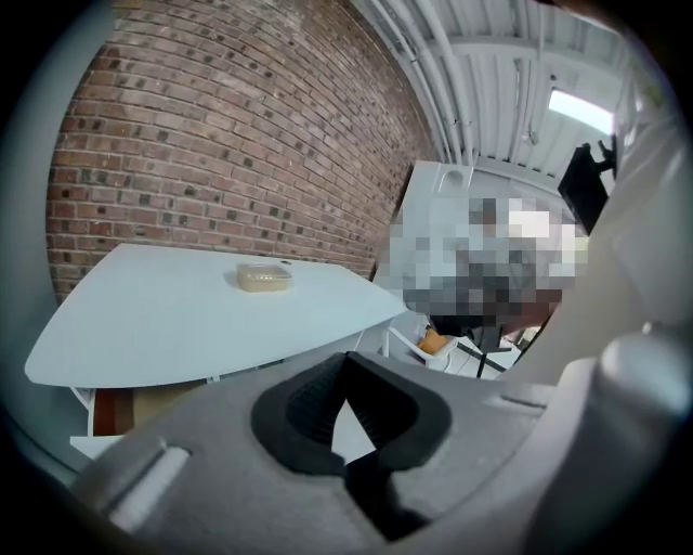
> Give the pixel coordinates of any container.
x=264, y=279
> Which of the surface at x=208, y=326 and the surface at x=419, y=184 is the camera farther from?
the surface at x=419, y=184
